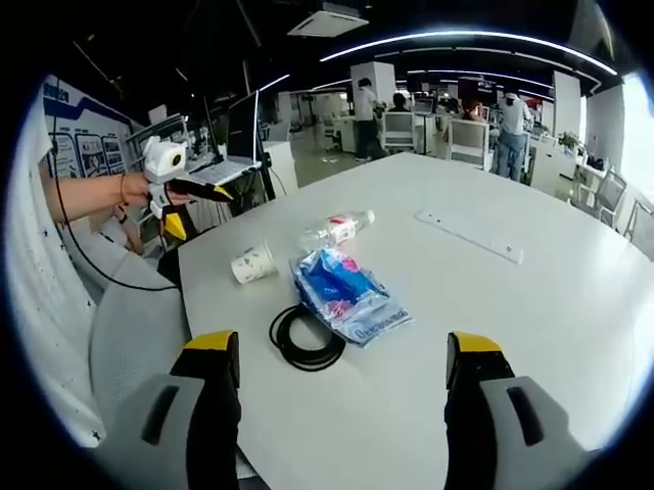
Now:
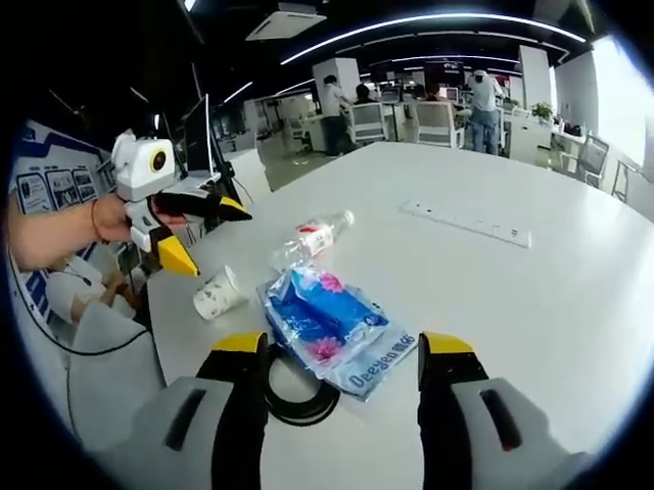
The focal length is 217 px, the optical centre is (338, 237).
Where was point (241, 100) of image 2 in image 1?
[276, 91]
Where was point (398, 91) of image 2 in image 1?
[431, 102]
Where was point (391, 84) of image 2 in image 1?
[426, 94]
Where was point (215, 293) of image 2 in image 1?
[252, 261]
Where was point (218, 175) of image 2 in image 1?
[259, 163]
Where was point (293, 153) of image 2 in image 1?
[323, 150]
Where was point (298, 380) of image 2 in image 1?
[314, 333]
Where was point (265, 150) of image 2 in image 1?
[295, 143]
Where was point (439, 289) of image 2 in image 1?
[435, 282]
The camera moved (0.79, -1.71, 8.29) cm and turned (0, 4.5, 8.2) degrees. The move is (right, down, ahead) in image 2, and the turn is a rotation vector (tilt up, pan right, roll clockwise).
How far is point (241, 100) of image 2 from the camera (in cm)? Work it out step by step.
Same point in image 1: (276, 91)
Lens distortion: too large to triangulate
Depth ≈ 425.0 cm
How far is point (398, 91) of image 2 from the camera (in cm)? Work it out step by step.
Same point in image 1: (431, 102)
Lens distortion: too large to triangulate
Depth ≈ 272.3 cm
